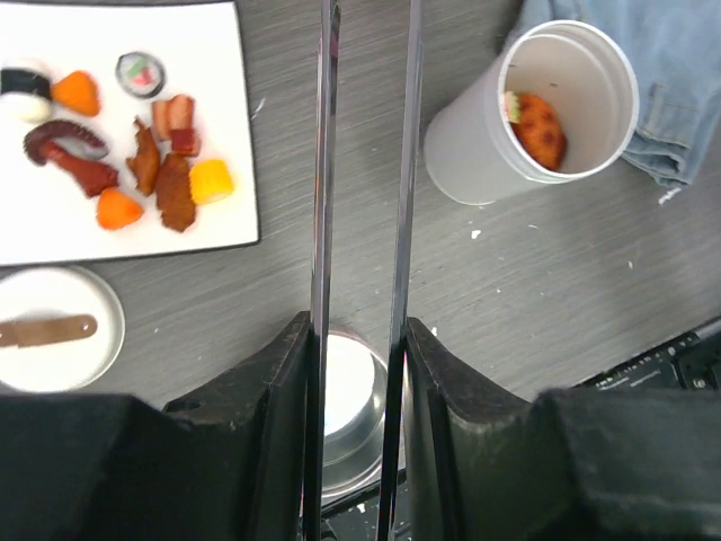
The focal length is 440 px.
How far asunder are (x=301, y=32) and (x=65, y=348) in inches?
13.64

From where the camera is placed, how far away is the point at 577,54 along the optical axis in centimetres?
32.0

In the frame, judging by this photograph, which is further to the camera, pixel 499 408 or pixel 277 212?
pixel 277 212

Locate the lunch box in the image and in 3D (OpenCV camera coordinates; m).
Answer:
[473,148], at (0.086, -0.095, 0.337)

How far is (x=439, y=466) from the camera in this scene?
7.1 centimetres

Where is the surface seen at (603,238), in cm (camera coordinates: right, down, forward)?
(26.1, -3.7, 47.4)

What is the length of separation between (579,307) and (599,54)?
0.843 feet

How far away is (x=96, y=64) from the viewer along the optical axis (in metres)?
0.37

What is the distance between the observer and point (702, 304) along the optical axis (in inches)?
19.62

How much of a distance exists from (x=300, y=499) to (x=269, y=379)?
45 millimetres

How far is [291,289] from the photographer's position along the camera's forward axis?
1.360 feet

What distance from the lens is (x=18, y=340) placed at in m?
0.34

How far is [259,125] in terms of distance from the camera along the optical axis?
407 millimetres

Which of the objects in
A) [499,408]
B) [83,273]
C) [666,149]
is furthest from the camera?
[666,149]

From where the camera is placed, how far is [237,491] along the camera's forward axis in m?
0.06

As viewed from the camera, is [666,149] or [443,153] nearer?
[443,153]

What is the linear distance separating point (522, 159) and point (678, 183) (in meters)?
0.29

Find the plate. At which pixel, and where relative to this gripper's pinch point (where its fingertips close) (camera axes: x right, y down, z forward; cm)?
(227, 125), offset (-11.6, -14.6, 23.8)

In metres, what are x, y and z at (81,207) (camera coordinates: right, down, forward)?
(-0.233, -0.054, 0.365)

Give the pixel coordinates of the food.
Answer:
(176, 196)
